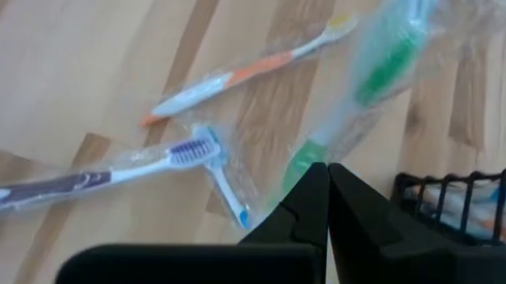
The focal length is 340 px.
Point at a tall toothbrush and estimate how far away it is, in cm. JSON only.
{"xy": [341, 25], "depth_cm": 28.4}
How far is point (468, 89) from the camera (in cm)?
31.3
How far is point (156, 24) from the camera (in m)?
0.241
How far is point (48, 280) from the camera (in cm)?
19.1
